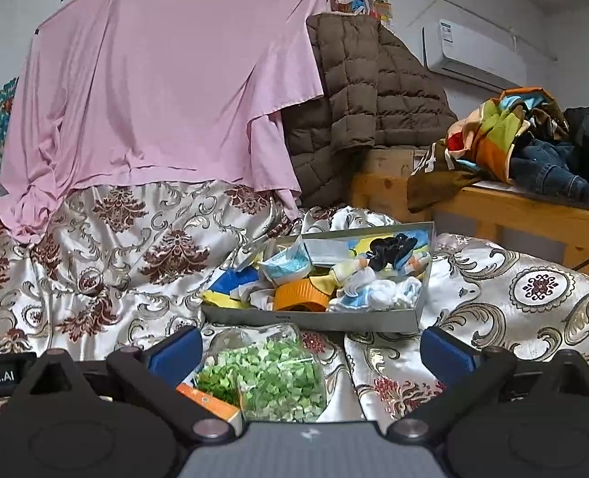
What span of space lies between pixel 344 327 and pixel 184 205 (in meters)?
0.601

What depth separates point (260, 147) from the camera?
0.995m

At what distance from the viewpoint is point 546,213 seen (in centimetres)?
41.8

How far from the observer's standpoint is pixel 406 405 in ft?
1.001

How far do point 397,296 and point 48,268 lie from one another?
2.347ft

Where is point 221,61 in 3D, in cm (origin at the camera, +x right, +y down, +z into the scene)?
(-28.9, -68.5, 117.3)

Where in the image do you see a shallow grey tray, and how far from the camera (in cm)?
(321, 319), 43.2 cm

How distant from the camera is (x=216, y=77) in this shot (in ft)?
3.861

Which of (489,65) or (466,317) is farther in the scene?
(489,65)

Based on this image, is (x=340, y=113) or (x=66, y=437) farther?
(x=340, y=113)

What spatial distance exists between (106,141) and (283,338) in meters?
1.075

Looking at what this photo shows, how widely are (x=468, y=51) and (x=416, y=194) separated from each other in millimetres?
1361

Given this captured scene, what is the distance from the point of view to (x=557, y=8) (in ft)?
5.649

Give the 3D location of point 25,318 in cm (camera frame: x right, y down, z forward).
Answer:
(-43.0, 12.2, 40.6)

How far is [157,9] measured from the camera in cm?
105.2

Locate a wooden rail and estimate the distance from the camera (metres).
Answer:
[537,213], 0.435 metres

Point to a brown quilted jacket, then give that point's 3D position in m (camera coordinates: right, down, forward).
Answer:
[367, 97], at (0.194, -0.385, 0.854)

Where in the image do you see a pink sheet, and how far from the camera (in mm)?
(161, 93), 1111 mm

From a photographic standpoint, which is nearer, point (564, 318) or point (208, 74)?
point (564, 318)

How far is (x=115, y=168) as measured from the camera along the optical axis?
999 mm

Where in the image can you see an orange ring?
[301, 295]

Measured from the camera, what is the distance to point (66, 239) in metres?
0.670
